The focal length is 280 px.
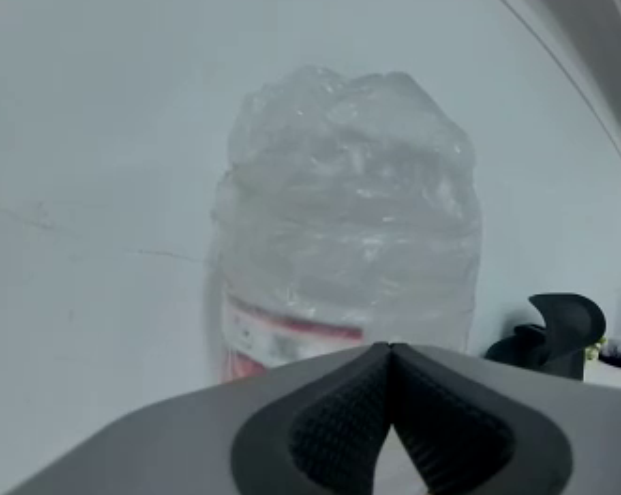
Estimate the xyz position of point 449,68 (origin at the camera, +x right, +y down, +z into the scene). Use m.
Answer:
(0.307, -0.418, 0.520)

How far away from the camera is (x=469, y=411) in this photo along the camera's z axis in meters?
0.064

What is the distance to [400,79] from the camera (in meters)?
0.188

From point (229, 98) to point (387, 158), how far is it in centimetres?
30.0

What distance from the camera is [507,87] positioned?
2.011ft

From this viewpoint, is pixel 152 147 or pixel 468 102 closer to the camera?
pixel 152 147

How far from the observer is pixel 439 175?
0.609ft

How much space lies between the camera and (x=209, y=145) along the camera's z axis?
1.220 ft

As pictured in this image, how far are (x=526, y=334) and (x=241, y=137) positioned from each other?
0.815 metres

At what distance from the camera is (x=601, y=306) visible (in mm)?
1058

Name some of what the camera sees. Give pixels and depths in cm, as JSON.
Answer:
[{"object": "bottle", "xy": [348, 229], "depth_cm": 17.9}]

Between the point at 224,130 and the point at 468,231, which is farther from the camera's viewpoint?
the point at 224,130

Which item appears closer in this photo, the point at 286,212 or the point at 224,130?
the point at 286,212

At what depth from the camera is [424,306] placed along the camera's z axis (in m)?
0.191

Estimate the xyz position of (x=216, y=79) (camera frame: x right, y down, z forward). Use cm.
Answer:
(-14.3, -23.0, 36.5)

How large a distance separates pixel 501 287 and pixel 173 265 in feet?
2.367

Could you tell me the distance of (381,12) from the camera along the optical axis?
44.5 cm

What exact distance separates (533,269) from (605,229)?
1025 millimetres
